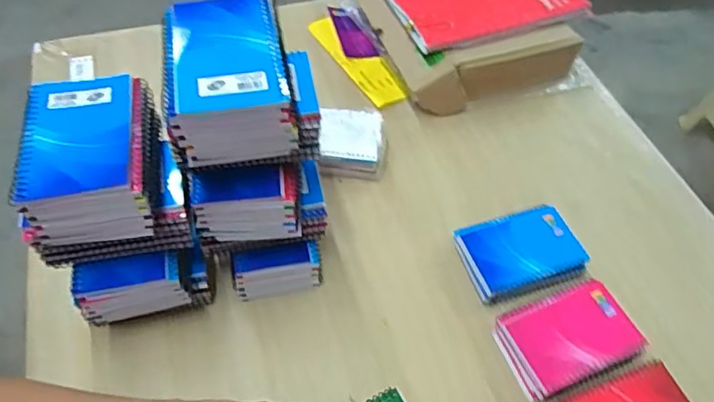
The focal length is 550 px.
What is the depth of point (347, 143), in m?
0.687
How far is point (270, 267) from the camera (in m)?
0.573
